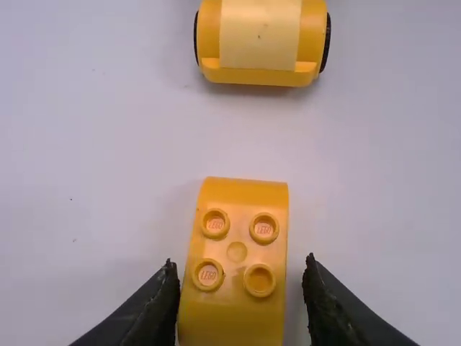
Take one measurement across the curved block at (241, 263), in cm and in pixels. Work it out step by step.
Actual size ≈ 3.0 cm
Edges: (186, 261), (285, 265)
Size in the image = √((285 − 186)² + (265 − 261)²) = 99 px
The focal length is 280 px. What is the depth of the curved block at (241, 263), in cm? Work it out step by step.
Depth = focal length × actual size / size in the image = 280 × 3.0 / 99 = 8.5 cm
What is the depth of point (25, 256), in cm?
11.4
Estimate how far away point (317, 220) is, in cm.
11.4
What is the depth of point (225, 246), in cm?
8.8
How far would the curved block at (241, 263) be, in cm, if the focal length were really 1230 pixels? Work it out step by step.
Depth = focal length × actual size / size in the image = 1230 × 3.0 / 99 = 37.3 cm
